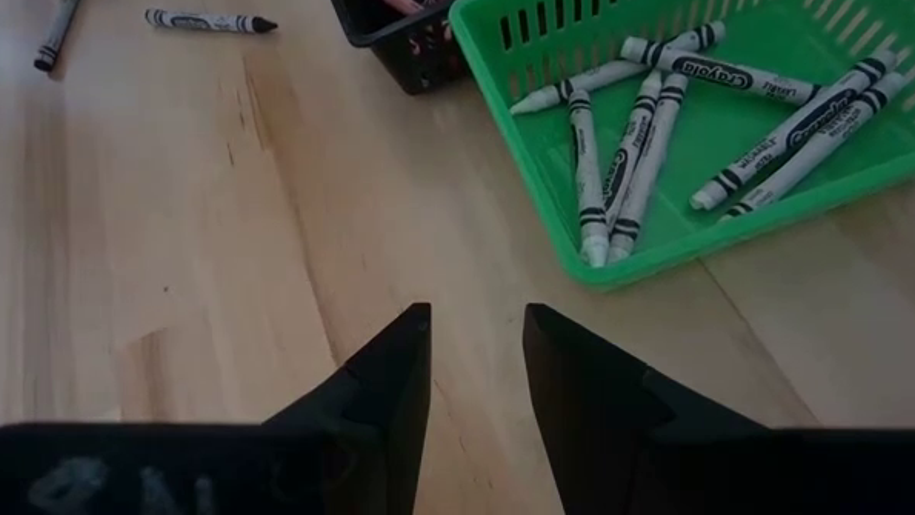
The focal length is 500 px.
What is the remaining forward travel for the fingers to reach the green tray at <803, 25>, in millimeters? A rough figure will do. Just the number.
121

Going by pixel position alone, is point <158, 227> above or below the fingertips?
Above.

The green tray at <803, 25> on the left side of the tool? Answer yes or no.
No.

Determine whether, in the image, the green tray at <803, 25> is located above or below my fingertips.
Above.

